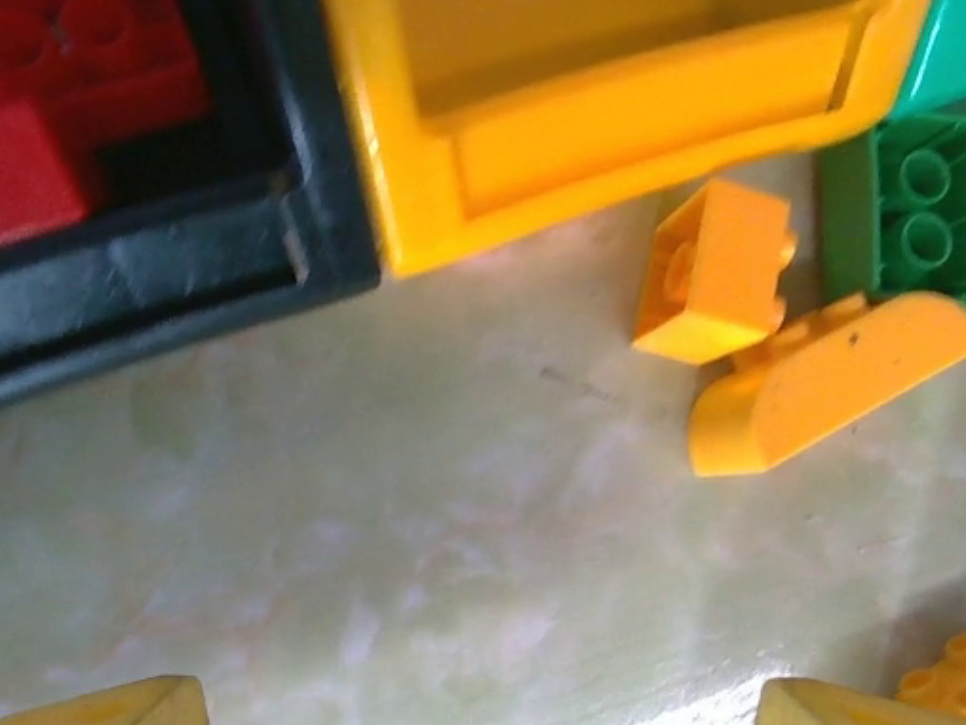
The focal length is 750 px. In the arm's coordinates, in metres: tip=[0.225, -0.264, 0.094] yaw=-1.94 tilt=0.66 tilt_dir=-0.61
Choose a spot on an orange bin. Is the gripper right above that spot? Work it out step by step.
Orange bin: at (520, 103)
Where the gripper would land: (417, 608)
Offset right in the picture ≈ 0.011 m
Offset up in the picture ≈ 0.096 m
Picture right, in the arm's axes = (cos(yaw), sin(yaw)) = (cos(-1.94), sin(-1.94)) = (-0.361, -0.933)
Picture up, in the arm's axes = (-sin(yaw), cos(yaw)) = (0.933, -0.361)
Move = offset right × picture right + offset up × picture up = 0.011 × (-0.361, -0.933) + 0.096 × (0.933, -0.361) = (0.086, -0.045) m
Target = tip + move = (0.225, -0.264) + (0.086, -0.045) = (0.311, -0.309) m
Distance to move = √(0.086² + (-0.045)²) = 0.097 m
Lined up (within 0.02 m)? 0.097 ≥ 0.02, so no
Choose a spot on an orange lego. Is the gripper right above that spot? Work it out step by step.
Orange lego: at (723, 250)
Where the gripper would land: (417, 608)
Offset right in the picture ≈ 0.060 m
Offset up in the picture ≈ 0.078 m
Picture right, in the arm's axes = (cos(yaw), sin(yaw)) = (cos(-1.94), sin(-1.94)) = (-0.361, -0.933)
Picture up, in the arm's axes = (-sin(yaw), cos(yaw)) = (0.933, -0.361)
Move = offset right × picture right + offset up × picture up = 0.060 × (-0.361, -0.933) + 0.078 × (0.933, -0.361) = (0.051, -0.084) m
Target = tip + move = (0.225, -0.264) + (0.051, -0.084) = (0.276, -0.348) m
Distance to move = √(0.051² + (-0.084)²) = 0.098 m
Lined up (within 0.02 m)? 0.098 ≥ 0.02, so no
